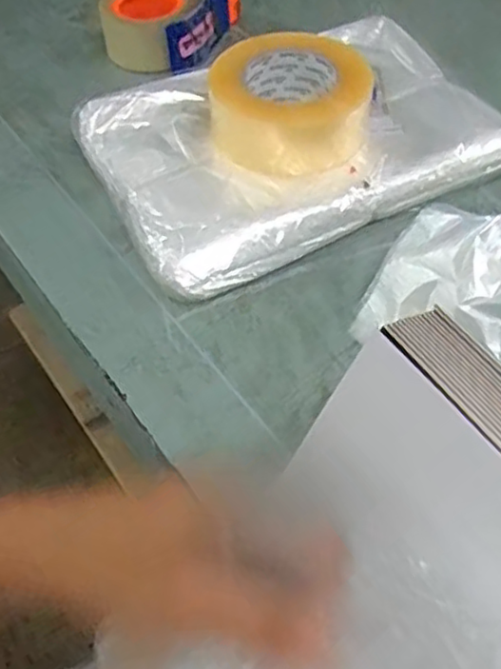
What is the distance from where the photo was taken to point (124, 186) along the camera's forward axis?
0.544 m

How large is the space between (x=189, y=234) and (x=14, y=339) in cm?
126.9

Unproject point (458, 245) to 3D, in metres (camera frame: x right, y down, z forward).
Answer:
(0.141, -0.060, 0.445)

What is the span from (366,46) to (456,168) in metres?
0.180

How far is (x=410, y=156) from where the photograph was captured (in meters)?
0.555

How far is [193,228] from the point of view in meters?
0.498

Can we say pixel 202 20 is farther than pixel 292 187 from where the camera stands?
Yes

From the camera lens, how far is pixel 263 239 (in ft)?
1.669

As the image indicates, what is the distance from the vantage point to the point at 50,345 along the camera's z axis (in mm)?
1233

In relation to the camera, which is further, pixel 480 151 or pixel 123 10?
pixel 123 10

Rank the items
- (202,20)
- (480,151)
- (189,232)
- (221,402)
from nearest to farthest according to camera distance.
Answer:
(221,402) < (189,232) < (480,151) < (202,20)

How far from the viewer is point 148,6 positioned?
2.346ft

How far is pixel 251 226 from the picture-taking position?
1.663 feet

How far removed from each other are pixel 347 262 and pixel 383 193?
0.215ft

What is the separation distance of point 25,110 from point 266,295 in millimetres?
359

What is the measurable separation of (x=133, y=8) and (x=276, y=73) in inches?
9.08

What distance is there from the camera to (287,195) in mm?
525

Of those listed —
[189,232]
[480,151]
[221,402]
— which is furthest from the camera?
[480,151]

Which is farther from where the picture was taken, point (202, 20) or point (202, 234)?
point (202, 20)

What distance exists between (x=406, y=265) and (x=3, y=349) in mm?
1393

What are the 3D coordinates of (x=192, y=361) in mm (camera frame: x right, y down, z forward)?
(-42, 19, 476)

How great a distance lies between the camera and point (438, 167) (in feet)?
1.812

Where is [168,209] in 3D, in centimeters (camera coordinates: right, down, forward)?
(-6.6, -10.0, 52.8)
